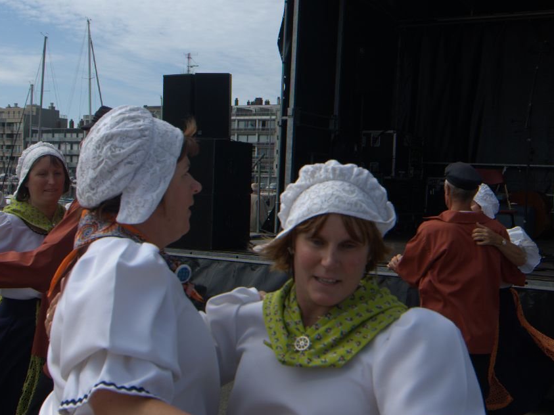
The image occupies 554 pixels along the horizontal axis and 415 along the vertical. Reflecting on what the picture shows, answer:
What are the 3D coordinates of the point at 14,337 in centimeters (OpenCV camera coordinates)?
(-106, 52, 294)

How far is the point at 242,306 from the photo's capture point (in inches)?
62.2

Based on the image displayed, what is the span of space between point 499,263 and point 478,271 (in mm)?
157

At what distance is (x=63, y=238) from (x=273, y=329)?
4.63 feet

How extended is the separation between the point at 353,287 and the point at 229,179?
6116 mm

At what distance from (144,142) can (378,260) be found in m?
0.55

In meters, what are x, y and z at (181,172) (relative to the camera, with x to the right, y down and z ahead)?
(-0.20, -0.07, 1.53)

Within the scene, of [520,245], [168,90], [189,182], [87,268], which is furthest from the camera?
[168,90]

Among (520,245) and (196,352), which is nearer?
(196,352)

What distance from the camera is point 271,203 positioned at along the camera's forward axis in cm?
1093

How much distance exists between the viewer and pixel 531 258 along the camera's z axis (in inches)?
154

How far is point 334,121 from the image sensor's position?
32.9 ft

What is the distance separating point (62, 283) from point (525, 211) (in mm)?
10253

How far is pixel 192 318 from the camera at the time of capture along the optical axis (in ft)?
4.47

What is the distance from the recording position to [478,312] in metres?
3.61

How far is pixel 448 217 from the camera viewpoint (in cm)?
370

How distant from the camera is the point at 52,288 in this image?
1.56 m

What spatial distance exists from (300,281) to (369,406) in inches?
11.4

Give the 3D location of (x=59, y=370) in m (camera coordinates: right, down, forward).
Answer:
(-0.40, 0.30, 1.35)

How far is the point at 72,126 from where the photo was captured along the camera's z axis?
3514 centimetres

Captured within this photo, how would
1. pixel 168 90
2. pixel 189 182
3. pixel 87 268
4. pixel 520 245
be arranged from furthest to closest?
pixel 168 90
pixel 520 245
pixel 189 182
pixel 87 268

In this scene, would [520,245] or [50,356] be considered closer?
[50,356]

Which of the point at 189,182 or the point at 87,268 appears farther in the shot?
the point at 189,182
